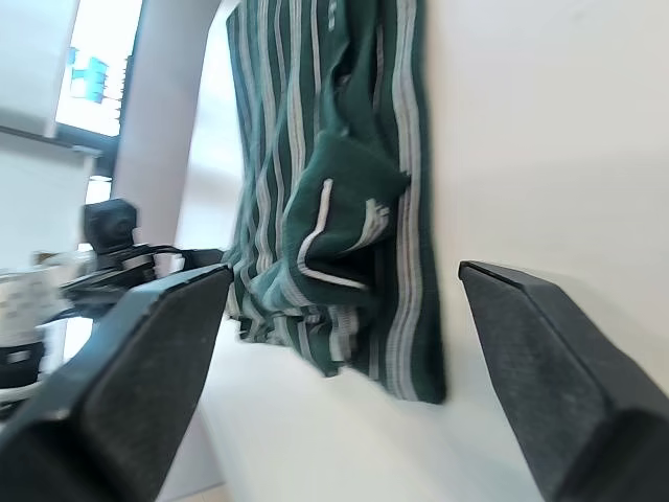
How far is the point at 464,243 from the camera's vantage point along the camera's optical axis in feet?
0.357

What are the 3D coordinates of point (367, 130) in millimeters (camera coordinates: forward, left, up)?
(137, -12, 59)

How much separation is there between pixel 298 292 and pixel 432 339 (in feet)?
0.168

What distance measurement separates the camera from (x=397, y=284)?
4.83 inches

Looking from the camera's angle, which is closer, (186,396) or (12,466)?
(12,466)

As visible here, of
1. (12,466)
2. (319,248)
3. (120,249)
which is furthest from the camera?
(120,249)

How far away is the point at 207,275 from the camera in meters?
0.086

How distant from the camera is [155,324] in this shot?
62mm

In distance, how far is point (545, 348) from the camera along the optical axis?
0.061 meters

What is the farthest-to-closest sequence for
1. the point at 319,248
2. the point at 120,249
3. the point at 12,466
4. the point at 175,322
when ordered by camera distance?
the point at 120,249 > the point at 319,248 > the point at 175,322 > the point at 12,466

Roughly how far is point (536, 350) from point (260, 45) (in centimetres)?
27.6

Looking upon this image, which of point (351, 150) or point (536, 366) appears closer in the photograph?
point (536, 366)

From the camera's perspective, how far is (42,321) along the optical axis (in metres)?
0.302

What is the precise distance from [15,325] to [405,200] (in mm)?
375

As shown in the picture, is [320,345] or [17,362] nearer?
[320,345]

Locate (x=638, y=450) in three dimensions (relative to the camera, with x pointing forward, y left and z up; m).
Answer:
(0.046, -0.044, -0.027)

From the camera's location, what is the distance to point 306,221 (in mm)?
115

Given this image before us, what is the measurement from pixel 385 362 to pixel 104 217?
278 millimetres

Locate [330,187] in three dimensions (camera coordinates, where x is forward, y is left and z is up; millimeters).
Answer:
(115, 3, 29)

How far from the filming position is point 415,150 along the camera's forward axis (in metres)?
0.125

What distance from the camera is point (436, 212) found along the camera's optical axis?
0.118m

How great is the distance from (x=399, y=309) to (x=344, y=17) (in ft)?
0.454

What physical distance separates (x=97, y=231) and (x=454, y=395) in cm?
30.3
